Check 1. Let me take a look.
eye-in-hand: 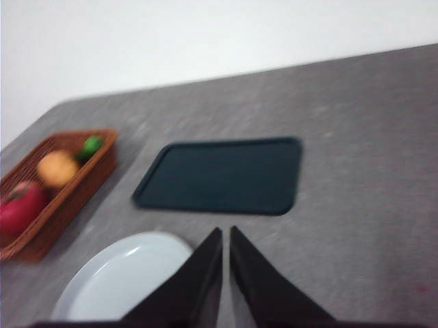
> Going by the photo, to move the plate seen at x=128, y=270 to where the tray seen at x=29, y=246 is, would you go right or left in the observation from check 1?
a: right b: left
b
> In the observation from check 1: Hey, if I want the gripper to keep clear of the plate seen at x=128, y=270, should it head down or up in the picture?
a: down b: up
b
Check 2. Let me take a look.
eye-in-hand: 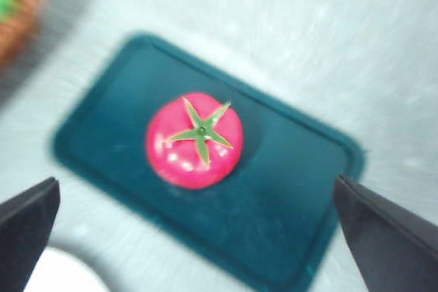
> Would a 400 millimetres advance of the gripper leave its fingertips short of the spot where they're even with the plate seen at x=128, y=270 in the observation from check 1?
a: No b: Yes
a
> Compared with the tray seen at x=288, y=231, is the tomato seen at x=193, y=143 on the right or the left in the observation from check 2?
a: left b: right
a
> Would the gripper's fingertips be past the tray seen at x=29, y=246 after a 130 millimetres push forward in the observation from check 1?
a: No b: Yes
a
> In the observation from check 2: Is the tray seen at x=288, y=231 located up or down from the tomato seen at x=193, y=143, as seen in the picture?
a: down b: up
a
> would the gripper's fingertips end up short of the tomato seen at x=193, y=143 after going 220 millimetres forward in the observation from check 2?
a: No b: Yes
a
